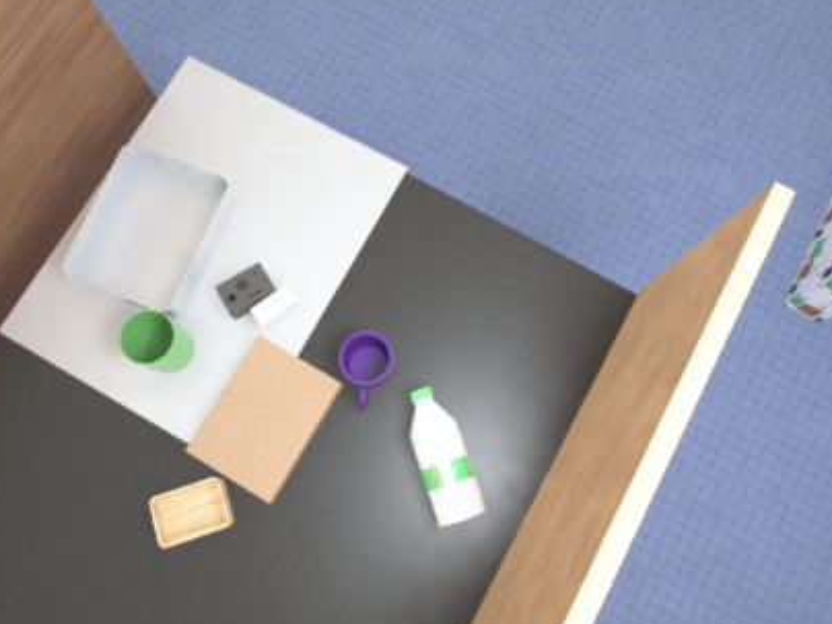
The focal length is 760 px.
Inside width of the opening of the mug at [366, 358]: 7 centimetres
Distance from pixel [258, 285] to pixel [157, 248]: 18 centimetres
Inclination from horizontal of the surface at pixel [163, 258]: 0 degrees
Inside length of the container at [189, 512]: 9 centimetres
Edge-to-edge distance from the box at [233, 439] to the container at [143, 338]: 7 centimetres
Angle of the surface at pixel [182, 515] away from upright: 90 degrees
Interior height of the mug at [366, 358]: 7 centimetres
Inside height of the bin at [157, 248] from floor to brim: 6 centimetres
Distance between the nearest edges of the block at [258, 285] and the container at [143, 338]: 7 centimetres
